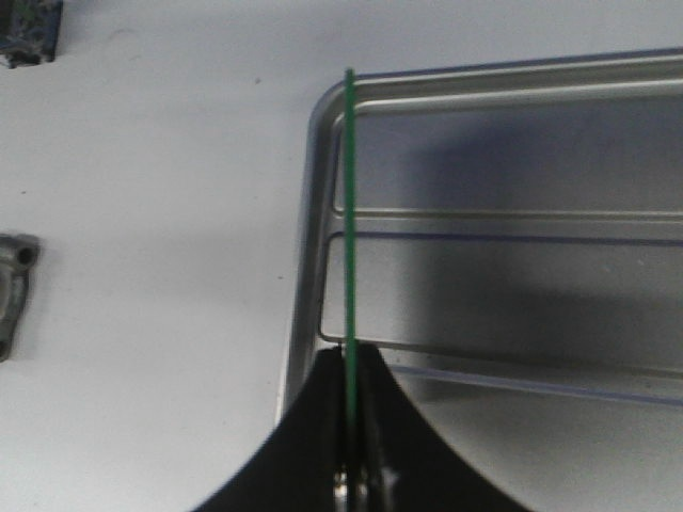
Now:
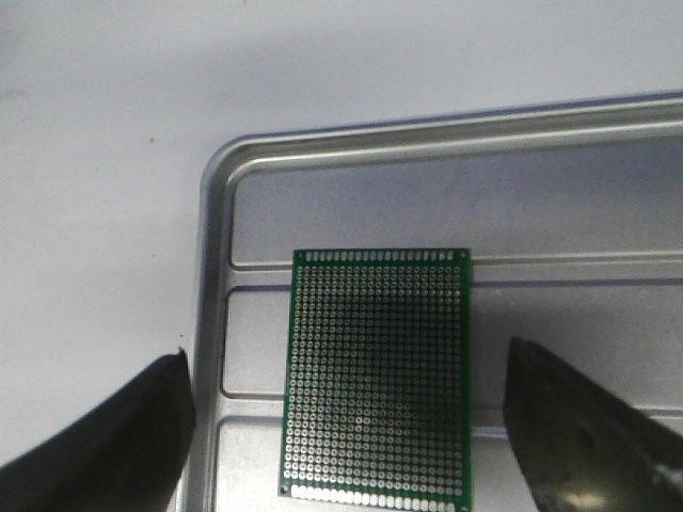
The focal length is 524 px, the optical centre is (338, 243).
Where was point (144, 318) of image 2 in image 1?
[244, 257]
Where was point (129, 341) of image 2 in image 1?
[229, 279]
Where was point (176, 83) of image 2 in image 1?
[284, 23]
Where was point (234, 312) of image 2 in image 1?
[334, 257]
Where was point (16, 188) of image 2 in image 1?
[125, 125]
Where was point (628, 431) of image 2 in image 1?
on the gripper
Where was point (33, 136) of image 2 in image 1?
[142, 74]
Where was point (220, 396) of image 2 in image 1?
[317, 338]
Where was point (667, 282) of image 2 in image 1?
out of view
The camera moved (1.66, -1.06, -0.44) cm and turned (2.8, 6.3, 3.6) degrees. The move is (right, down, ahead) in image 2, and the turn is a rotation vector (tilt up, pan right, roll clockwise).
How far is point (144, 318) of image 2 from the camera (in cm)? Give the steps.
Same point in image 1: (244, 257)
Lens distortion: small
With the camera's turn undone = (244, 257) rotated by (-2.8, -6.3, -3.6) degrees = (185, 291)
Parallax in x = 185 − 144 = 41 px
Pixels from centre = 185 − 338 = -153 px
Depth = (focal length × move right − pixels from centre × move ahead) ÷ parallax = (524 × 1.66 − (-153) × (-0.44)) ÷ 41 = (869.84 − 67.32) ÷ 41 = 802.52 ÷ 41 = 19.6 cm
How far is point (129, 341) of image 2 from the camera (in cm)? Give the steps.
Same point in image 1: (229, 279)
Lens distortion: small
With the camera's turn undone = (229, 279) rotated by (-2.8, -6.3, -3.6) degrees = (170, 315)
Parallax in x = 170 − 129 = 41 px
Pixels from centre = 170 − 338 = -168 px
Depth = (focal length × move right − pixels from centre × move ahead) ÷ parallax = (524 × 1.66 − (-168) × (-0.44)) ÷ 41 = (869.84 − 73.92) ÷ 41 = 795.92 ÷ 41 = 19.4 cm
